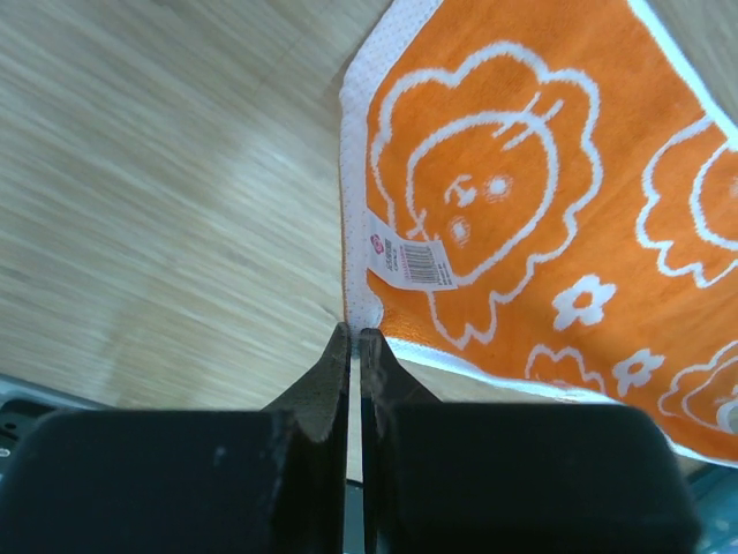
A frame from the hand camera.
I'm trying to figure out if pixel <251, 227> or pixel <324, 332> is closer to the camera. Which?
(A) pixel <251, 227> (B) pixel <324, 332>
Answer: A
